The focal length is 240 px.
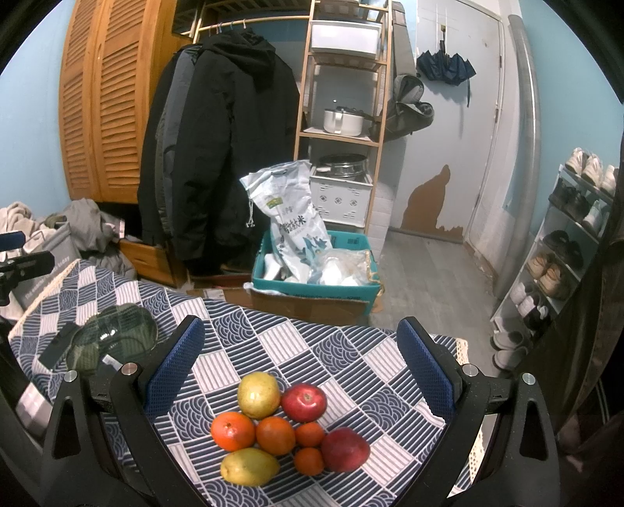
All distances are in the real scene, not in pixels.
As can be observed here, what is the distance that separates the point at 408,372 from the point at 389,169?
934 millimetres

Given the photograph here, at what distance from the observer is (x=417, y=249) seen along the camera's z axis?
1550mm

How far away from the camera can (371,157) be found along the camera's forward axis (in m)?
0.926

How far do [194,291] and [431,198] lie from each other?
1613mm

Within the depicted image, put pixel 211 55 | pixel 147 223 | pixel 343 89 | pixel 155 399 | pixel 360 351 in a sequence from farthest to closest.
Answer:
pixel 343 89
pixel 147 223
pixel 211 55
pixel 360 351
pixel 155 399

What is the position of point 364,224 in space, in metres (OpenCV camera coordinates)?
(0.230, -0.101, 0.861)

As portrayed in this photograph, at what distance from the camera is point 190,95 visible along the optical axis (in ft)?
1.760

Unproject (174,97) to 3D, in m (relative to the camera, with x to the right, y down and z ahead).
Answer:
(-0.391, -0.473, 0.548)

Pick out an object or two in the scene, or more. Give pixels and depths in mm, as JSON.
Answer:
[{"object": "red apple", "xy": [304, 402], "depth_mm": 312}, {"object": "plate", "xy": [113, 339], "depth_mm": 391}]

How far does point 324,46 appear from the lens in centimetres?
56.0

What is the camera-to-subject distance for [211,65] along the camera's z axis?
51.2 centimetres

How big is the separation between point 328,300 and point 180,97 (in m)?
0.750

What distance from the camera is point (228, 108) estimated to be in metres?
0.598

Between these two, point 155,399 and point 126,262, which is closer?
point 155,399

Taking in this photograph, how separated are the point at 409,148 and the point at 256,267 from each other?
132.9 cm

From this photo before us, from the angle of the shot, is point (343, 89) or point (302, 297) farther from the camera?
point (343, 89)

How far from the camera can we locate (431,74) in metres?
1.015

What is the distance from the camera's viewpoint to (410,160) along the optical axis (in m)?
1.429
